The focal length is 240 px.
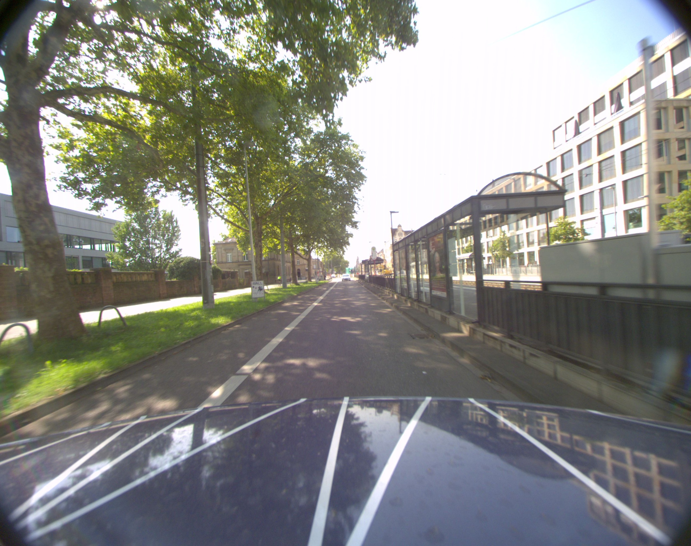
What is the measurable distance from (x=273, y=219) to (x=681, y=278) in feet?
75.7

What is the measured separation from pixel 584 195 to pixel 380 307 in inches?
1711

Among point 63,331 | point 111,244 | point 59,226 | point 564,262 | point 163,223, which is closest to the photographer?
point 564,262

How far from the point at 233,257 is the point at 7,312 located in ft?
145

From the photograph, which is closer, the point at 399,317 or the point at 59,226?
the point at 399,317

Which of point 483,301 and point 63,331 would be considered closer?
point 483,301

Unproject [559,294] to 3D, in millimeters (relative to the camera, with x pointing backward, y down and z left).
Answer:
(-2939, 227, -2571)

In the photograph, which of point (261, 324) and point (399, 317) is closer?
point (261, 324)

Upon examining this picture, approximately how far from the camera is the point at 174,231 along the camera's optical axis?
119 feet

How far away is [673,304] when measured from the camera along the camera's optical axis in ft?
6.34

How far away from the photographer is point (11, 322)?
1113cm

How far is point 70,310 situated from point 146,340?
5.50 feet

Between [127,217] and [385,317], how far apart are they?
42.4 m

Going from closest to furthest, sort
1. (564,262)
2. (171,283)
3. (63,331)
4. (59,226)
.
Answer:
1. (564,262)
2. (63,331)
3. (171,283)
4. (59,226)

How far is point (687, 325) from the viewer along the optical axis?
1.79 meters

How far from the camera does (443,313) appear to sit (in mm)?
6502

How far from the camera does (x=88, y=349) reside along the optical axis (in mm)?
5488

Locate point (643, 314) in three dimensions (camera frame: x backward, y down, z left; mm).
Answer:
(-2112, 334, -2579)

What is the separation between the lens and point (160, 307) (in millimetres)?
14919

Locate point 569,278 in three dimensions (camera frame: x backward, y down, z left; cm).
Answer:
(-277, 3, -254)

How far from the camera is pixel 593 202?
3455 centimetres

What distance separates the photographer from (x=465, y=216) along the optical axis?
502cm

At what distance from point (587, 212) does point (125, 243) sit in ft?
217
